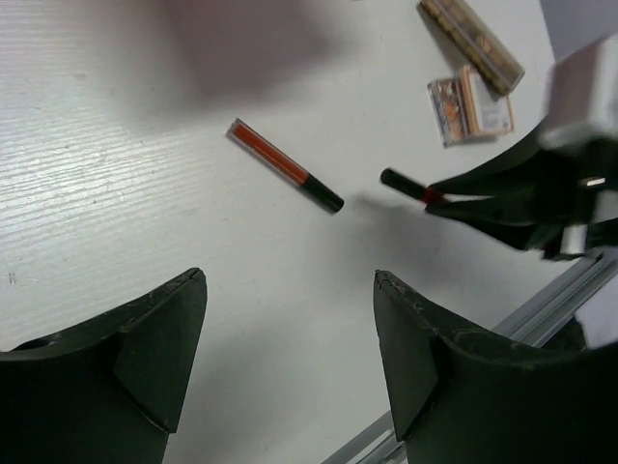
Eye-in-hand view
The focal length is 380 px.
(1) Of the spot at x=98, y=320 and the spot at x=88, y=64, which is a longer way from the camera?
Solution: spot at x=88, y=64
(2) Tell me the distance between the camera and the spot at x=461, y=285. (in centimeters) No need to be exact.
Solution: 38
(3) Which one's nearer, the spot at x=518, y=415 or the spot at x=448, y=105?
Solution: spot at x=518, y=415
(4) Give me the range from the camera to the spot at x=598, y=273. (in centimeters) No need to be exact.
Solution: 52
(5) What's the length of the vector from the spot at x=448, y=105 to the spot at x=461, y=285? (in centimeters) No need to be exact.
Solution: 18
